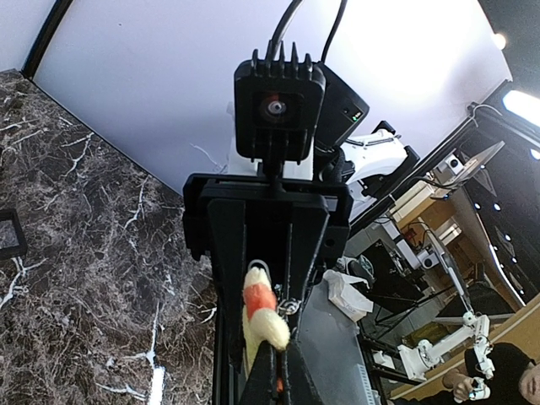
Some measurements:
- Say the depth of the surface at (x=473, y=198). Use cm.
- It's about 433.9 cm away.
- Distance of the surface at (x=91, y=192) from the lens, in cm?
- 47.9 cm from the camera.
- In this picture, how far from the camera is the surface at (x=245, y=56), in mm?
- Depth: 589 mm.
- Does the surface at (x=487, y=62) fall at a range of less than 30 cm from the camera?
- nope
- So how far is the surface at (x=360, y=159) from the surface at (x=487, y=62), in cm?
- They're about 67.2 cm apart.
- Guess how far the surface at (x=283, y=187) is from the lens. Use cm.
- Its depth is about 17.3 cm.
